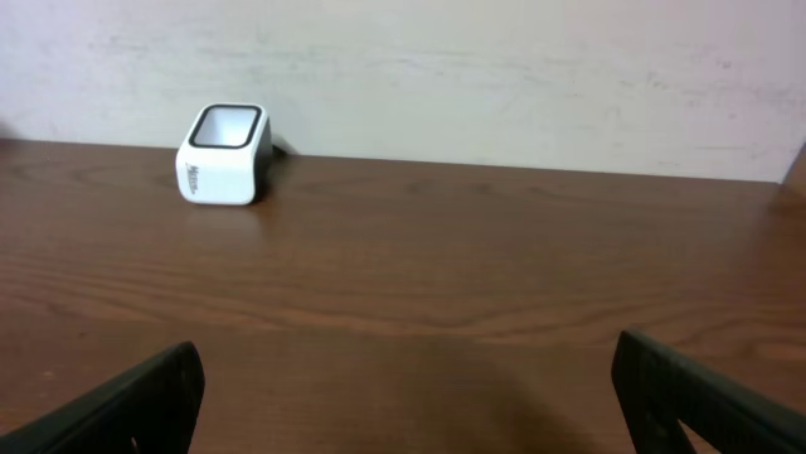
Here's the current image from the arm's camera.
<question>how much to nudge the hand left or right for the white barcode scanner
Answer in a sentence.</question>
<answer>Seen from the wrist camera, the white barcode scanner is offset from the fingertips by 0.198 m to the left.</answer>
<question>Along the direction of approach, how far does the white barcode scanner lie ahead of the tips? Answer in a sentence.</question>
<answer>The approach depth from the fingertips to the white barcode scanner is about 0.377 m.</answer>
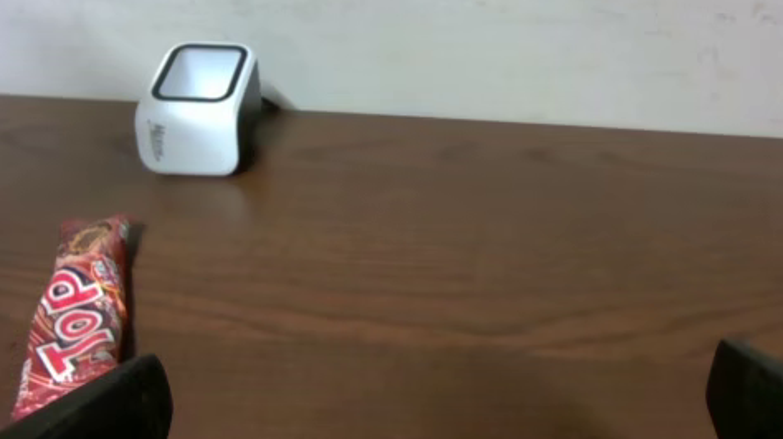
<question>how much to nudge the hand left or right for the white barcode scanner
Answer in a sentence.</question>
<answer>Seen from the wrist camera, the white barcode scanner is offset from the fingertips by 0.198 m to the left.</answer>
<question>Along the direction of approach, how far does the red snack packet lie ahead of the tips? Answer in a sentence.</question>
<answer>The approach depth from the fingertips to the red snack packet is about 0.176 m.</answer>
